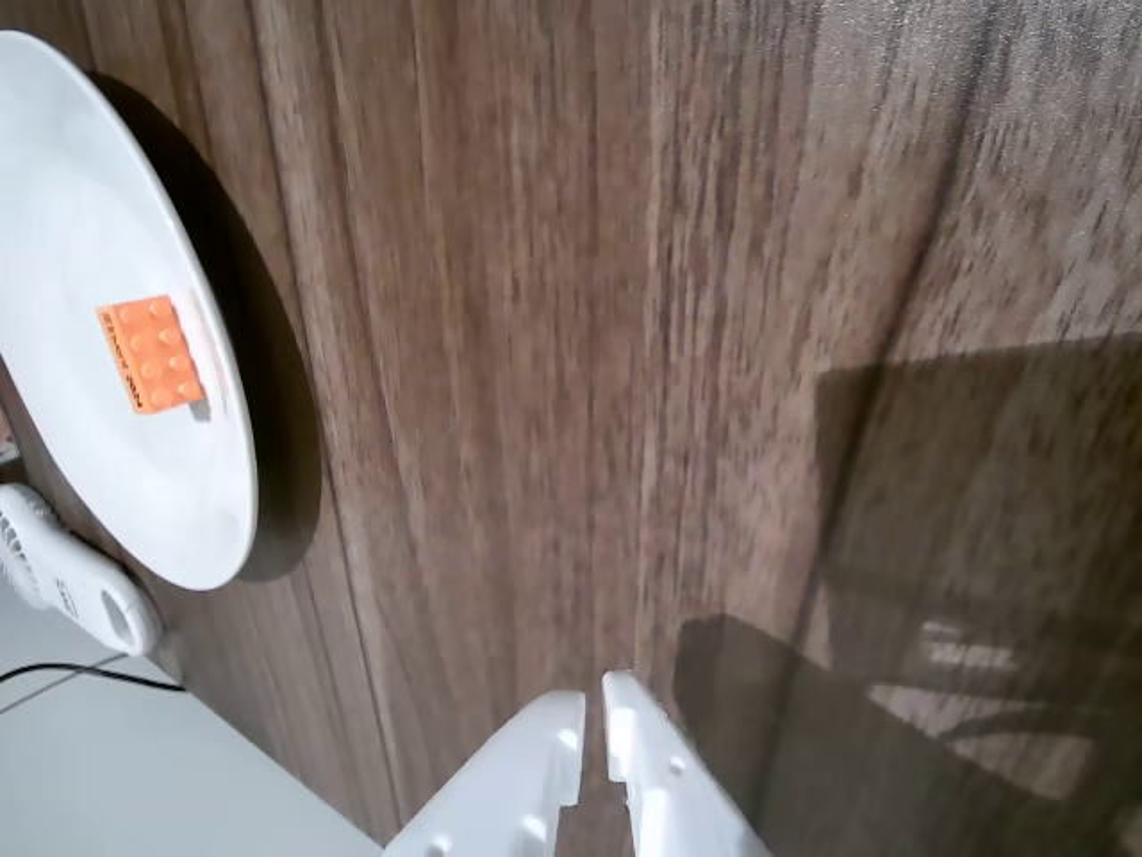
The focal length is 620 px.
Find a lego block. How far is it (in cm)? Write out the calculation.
Location: (140, 329)
Endpoints: (133, 302), (168, 407)
Apparent size = √((168 − 133)² + (407 − 302)²) = 111 px
Real size ≈ 3.3 cm
Depth = focal length × real size ÷ apparent size = 620 × 3.3 ÷ 111 = 18.4 cm
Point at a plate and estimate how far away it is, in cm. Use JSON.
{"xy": [93, 236], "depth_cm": 22.1}
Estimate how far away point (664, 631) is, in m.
0.139
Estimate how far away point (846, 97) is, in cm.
8.6
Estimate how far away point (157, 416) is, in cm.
24.8
